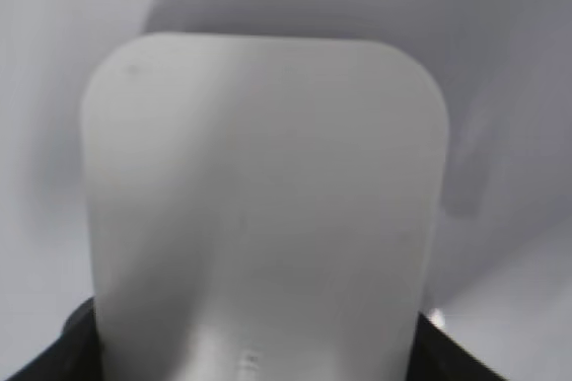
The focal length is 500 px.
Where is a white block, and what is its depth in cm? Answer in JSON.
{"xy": [261, 232], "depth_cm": 9.5}
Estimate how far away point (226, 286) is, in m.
0.098
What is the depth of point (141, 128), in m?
0.089
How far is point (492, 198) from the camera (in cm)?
11.2
